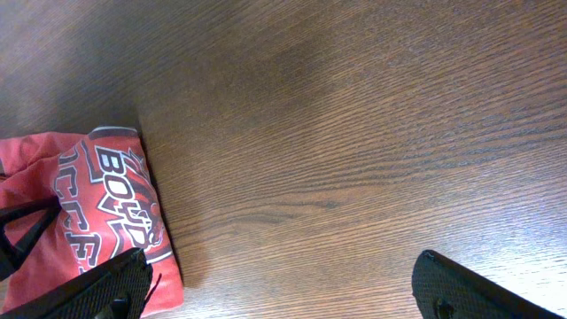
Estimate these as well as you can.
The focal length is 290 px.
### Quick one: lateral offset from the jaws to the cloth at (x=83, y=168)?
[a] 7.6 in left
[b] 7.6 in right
[a]

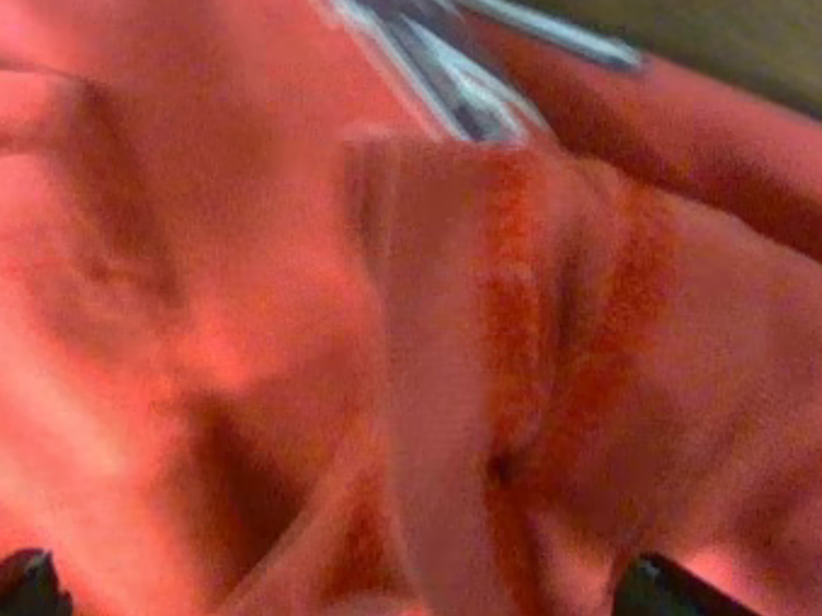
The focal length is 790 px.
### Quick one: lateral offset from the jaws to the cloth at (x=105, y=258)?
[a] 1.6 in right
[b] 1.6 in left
[b]

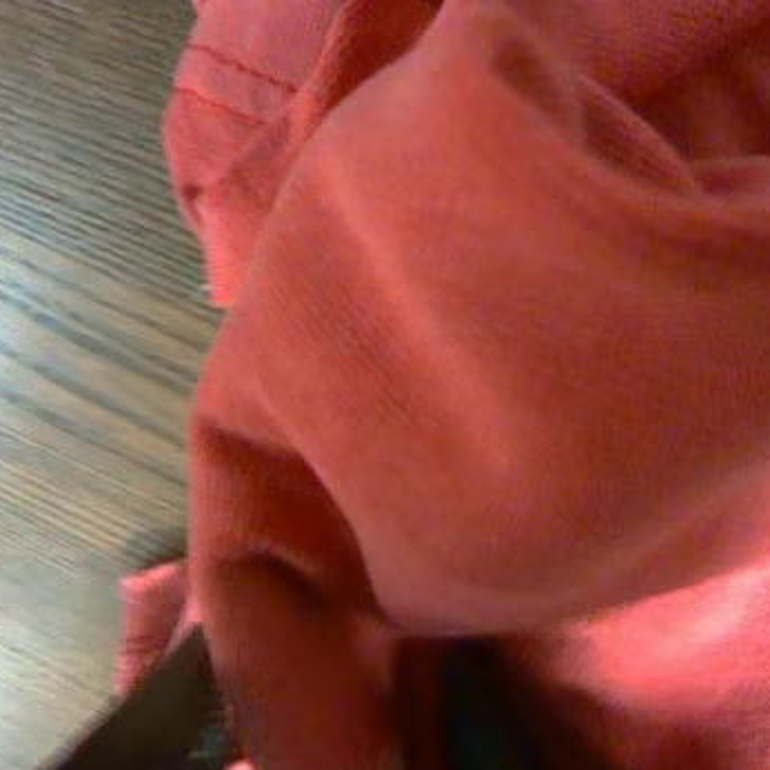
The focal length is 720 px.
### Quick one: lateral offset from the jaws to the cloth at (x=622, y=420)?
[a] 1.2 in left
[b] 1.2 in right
[b]

